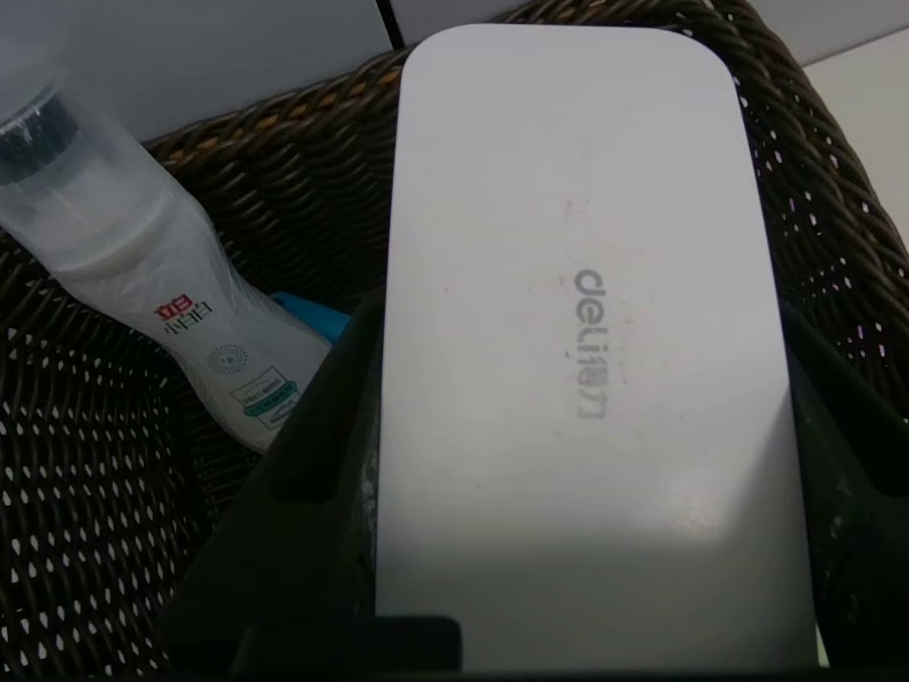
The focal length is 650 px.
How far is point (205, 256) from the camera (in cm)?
19.3
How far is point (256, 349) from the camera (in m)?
0.216
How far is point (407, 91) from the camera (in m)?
0.119
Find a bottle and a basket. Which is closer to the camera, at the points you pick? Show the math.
Bottle: pixel (30, 152), depth ~ 15.5 cm
Basket: pixel (66, 469), depth ~ 22.7 cm
Comparison: 15.5 < 22.7
Closer: bottle
